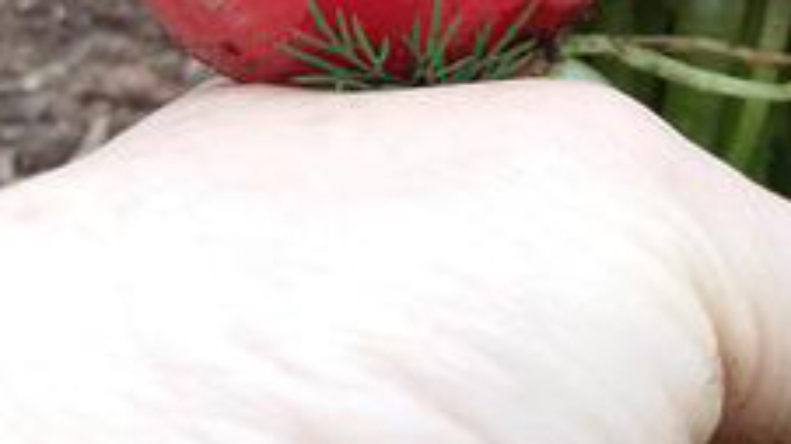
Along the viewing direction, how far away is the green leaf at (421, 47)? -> 29 cm.
